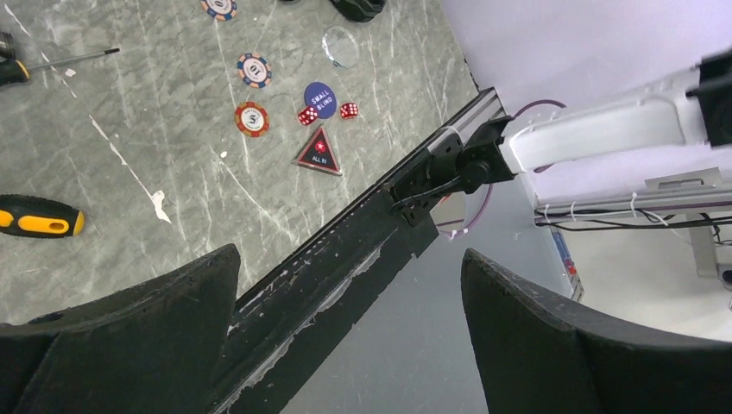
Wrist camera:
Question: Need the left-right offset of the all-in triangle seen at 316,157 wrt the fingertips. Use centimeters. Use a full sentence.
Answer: The TCP must translate sideways to align with the all-in triangle seen at 316,157, by 5.7 centimeters to the left.

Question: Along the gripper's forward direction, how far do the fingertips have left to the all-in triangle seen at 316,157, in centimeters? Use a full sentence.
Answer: Along where the gripper points, the separation between its tips and the all-in triangle seen at 316,157 is 26.1 centimeters.

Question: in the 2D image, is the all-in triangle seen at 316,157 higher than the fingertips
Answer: Yes.

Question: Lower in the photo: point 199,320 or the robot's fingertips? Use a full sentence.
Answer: Point 199,320 is lower in the photo.

